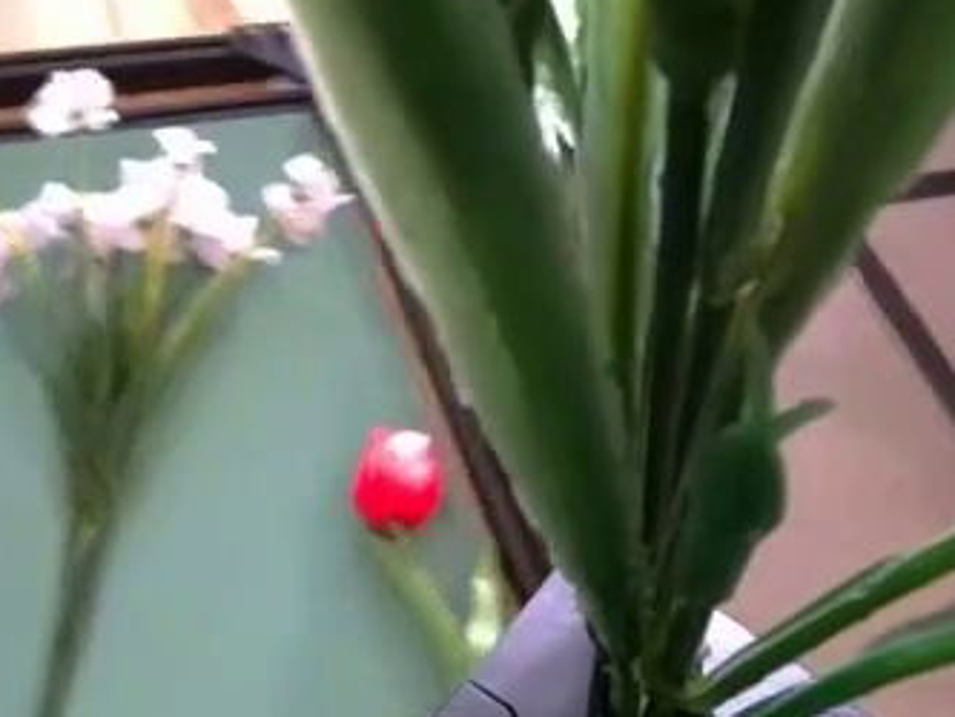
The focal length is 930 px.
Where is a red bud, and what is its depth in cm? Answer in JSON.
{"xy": [400, 466], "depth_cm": 39.2}
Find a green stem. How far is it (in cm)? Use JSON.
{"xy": [87, 537], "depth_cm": 38.1}
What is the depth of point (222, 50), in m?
0.527
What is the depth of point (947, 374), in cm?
173.2
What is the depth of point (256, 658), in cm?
37.0
